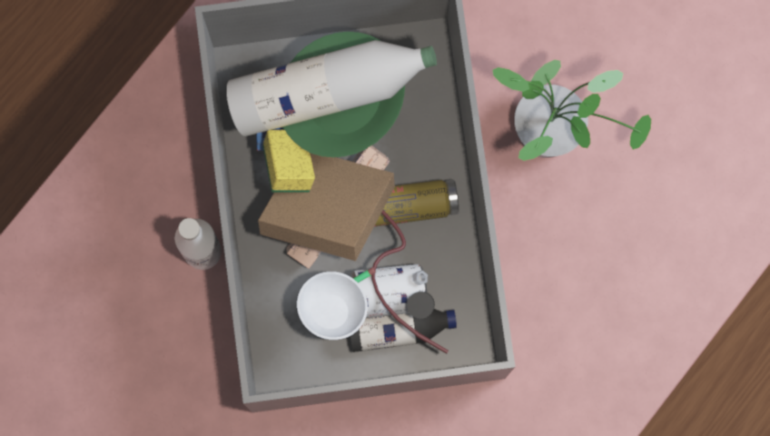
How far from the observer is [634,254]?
3.106 m

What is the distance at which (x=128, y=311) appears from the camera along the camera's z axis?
3.086m

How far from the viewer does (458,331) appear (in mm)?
3081

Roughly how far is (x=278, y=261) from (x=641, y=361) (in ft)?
1.950

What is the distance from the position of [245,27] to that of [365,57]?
0.280m

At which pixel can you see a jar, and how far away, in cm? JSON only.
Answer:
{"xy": [421, 202], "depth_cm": 305.4}

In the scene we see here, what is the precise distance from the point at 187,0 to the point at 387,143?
3.175 ft

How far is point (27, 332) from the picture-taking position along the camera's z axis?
308.0 centimetres

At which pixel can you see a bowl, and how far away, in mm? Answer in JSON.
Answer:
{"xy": [332, 305], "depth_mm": 2961}

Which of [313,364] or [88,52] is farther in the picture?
[88,52]

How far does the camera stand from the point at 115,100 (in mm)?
3141

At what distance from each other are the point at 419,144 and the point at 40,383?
0.707 m

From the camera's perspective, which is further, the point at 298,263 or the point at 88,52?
the point at 88,52

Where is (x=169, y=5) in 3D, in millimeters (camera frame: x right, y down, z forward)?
(-435, -428, 3947)

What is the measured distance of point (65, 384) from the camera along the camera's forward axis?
306.7 centimetres

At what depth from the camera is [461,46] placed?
2.949m

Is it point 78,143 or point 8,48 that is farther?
point 8,48

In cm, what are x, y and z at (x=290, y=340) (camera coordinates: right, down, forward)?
(-14.9, 19.2, 307.8)

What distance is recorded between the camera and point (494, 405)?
306.6 cm
